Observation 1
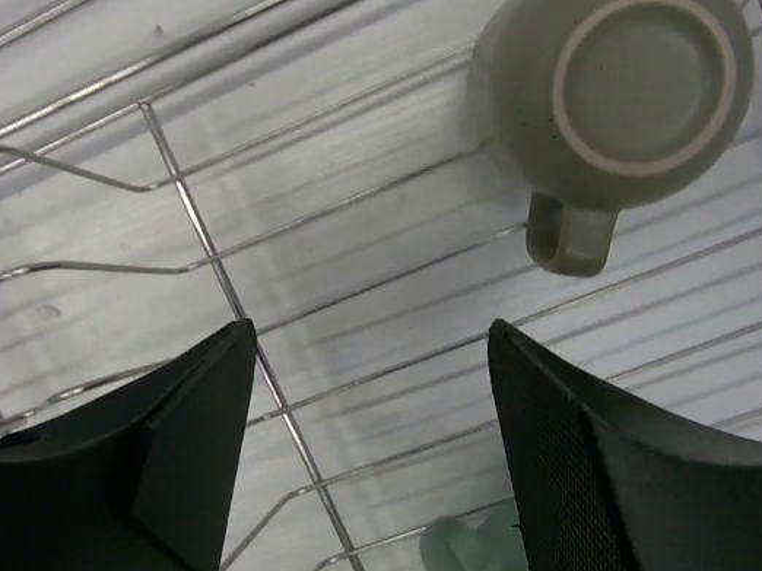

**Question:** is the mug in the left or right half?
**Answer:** right

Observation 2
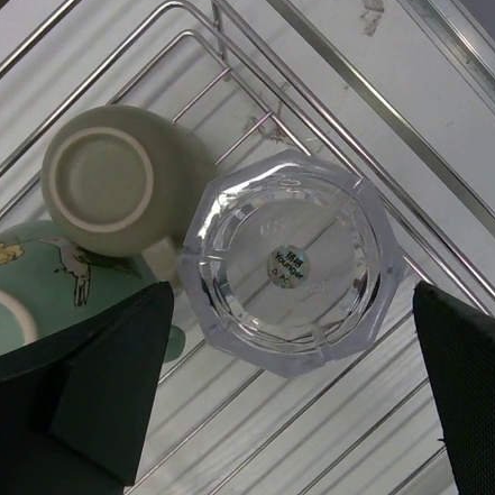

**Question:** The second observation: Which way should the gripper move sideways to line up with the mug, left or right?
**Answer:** left

